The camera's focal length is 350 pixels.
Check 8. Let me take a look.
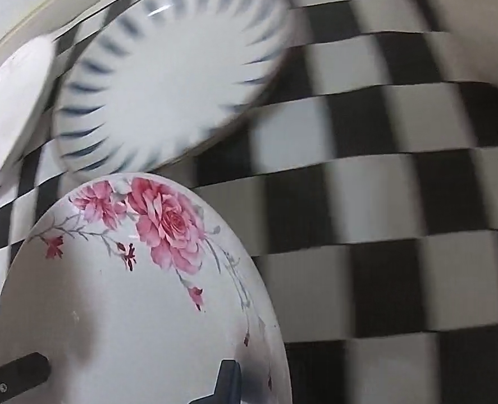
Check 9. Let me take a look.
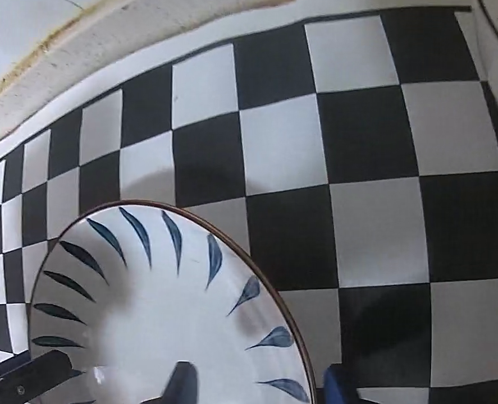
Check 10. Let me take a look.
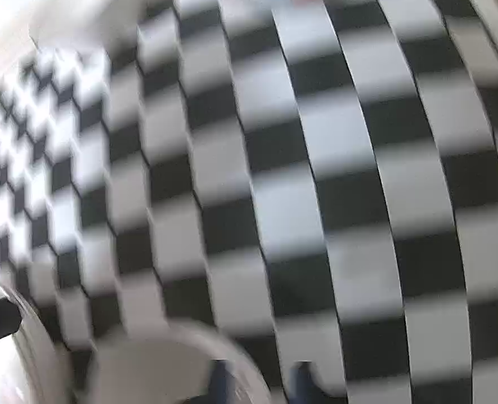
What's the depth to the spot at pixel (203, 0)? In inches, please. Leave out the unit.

9.7

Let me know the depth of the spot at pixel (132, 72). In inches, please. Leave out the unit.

10.1

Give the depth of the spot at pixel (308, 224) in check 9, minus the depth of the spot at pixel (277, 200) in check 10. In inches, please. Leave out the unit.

-2.2

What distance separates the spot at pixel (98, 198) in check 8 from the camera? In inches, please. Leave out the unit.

6.4

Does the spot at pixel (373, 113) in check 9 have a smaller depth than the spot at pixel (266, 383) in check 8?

no

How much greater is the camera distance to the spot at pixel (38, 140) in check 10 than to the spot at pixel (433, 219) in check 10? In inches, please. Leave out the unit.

5.1

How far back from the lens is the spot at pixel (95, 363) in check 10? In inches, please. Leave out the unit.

9.0

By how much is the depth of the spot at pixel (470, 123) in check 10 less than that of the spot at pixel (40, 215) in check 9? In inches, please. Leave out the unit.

2.1

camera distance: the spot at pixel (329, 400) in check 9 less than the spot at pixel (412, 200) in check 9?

yes

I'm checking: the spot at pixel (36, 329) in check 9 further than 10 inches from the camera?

no

